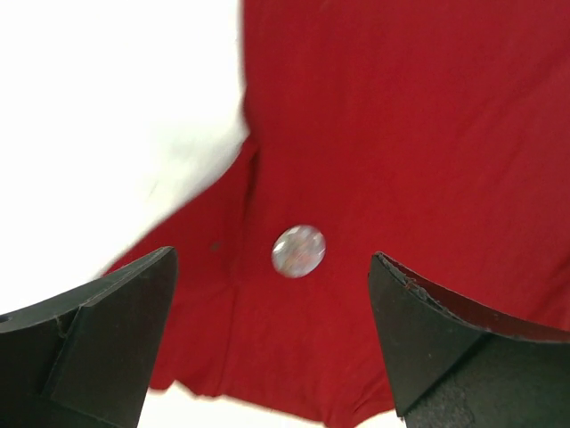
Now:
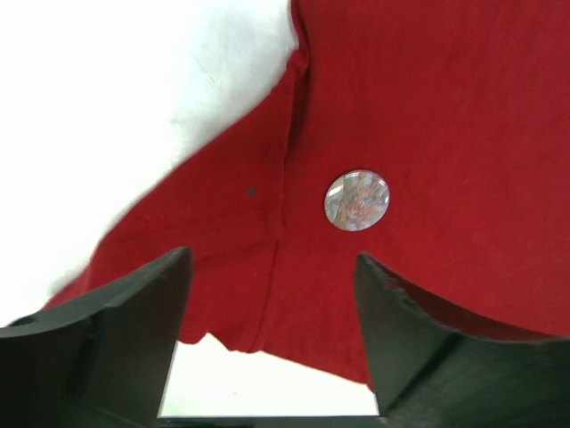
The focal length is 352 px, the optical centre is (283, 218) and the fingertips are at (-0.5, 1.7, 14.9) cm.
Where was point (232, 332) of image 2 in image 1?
[198, 377]
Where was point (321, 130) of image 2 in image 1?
[268, 196]
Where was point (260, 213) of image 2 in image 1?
[222, 264]
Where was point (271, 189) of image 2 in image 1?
[230, 244]
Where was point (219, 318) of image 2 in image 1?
[186, 365]
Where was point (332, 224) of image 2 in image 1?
[279, 273]
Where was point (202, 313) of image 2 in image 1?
[170, 361]
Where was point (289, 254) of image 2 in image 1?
[246, 300]
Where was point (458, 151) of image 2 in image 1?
[370, 208]
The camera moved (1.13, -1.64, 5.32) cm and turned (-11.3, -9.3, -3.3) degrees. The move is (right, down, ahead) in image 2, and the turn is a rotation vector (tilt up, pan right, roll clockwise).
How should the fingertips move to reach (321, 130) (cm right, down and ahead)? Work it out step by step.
In image 1: (268, 196)
Lens distortion: small
Without the rotation = (268, 196) rotated by (11.3, 9.3, 3.3) degrees = (329, 125)
Shift in x = 329 - 321 = 8 px, too small to triangulate
Estimated depth: about 20.2 cm
Right of the camera = (x - centre x) * depth / focal length = (321 - 283) * 20.2 / 352 = 2.2 cm
Down from the camera = (y - centre y) * depth / focal length = (130 - 218) * 20.2 / 352 = -5.0 cm
Offset = (right, down, depth) - fingertips = (2.2, -5.0, 20.2) - (-0.5, 1.7, 14.9) = (2.7, -6.7, 5.3) cm
Between the fingers? no
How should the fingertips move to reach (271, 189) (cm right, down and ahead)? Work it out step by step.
In image 1: (230, 244)
Lens distortion: small
Without the rotation = (230, 244) rotated by (11.3, 9.3, 3.3) degrees = (288, 173)
Shift in x = 288 - 271 = 17 px
Pixels from centre = 288 - 283 = 5 px
Depth = (focal length * move right - pixels from centre * move ahead) / shift = (352 * 1.13 - 5 * 5.32) / 17 = (397.76 - 26.6) / 17 = 371.16 / 17 = 21.8 cm
Right of the camera = (x - centre x) * depth / focal length = (271 - 283) * 21.8 / 352 = -0.7 cm
Down from the camera = (y - centre y) * depth / focal length = (189 - 218) * 21.8 / 352 = -1.8 cm
Offset = (right, down, depth) - fingertips = (-0.7, -1.8, 21.8) - (-0.5, 1.7, 14.9) = (-0.2, -3.5, 6.9) cm
Between the fingers? no
